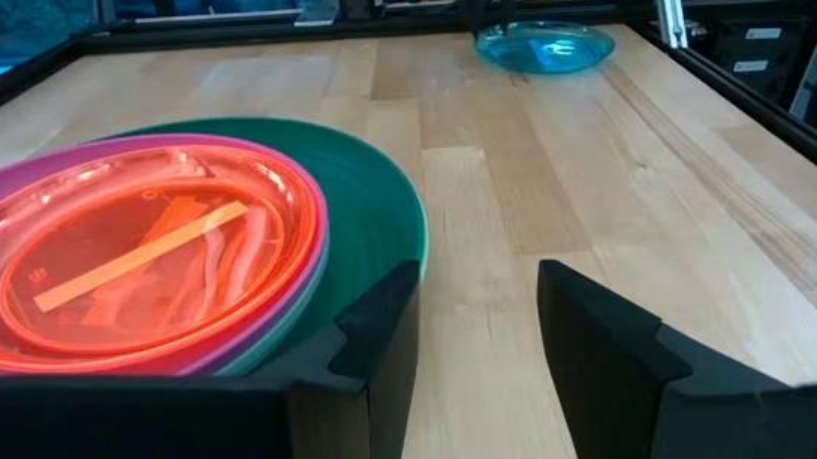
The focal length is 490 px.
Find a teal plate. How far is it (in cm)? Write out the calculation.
Pixel: (545, 48)
Endpoints: (476, 47), (614, 47)
Size in the image = 614 − 476 = 138 px
Physical size ≈ 15.4 cm
Distance = focal length × physical size ÷ size in the image = 490 × 15.4 ÷ 138 = 54.7 cm
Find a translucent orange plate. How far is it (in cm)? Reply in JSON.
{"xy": [138, 265], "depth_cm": 22.3}
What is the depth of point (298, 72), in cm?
53.4
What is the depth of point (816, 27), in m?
0.630
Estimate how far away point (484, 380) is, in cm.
21.4
